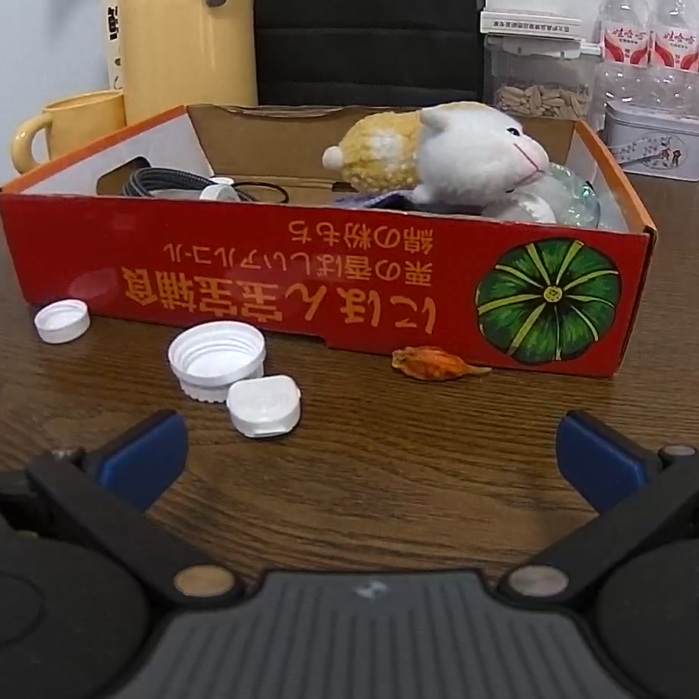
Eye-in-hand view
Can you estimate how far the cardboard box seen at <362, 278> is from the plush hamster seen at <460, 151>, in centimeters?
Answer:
7.4 cm
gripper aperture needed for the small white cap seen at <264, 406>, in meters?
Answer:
0.027 m
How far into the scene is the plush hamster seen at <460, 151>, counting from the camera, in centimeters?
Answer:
25.2 cm
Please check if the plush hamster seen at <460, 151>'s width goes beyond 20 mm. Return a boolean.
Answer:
true
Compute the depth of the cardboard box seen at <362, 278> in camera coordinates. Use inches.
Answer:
9.3 in
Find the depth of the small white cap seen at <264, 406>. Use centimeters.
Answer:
20.7 cm
